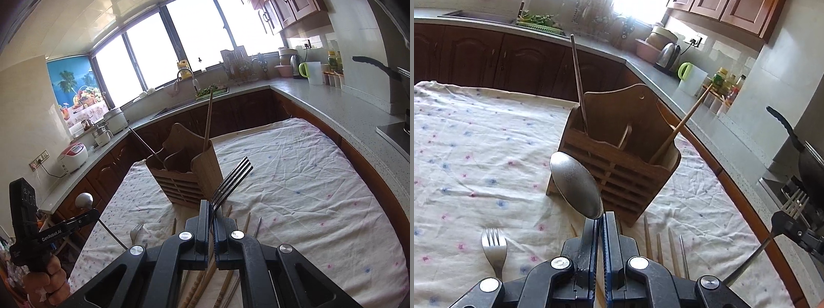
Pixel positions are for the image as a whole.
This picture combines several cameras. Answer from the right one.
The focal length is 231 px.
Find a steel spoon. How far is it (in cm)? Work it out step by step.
Location: (576, 185)
Edge pixels: (561, 195), (591, 175)
Apparent span = √((591 - 561)² + (195 - 175)²) = 36 px
True span ≈ 1.8 cm
Distance = focal length × true span / apparent span = 231 × 1.8 / 36 = 11.6 cm
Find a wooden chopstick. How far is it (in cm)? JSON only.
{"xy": [679, 128], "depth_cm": 31.1}
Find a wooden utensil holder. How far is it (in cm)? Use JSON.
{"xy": [619, 164], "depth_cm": 28.4}
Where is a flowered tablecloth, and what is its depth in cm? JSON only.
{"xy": [440, 176], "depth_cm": 27.0}
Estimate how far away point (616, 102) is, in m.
0.309
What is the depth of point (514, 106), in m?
0.489
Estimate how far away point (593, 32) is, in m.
1.475
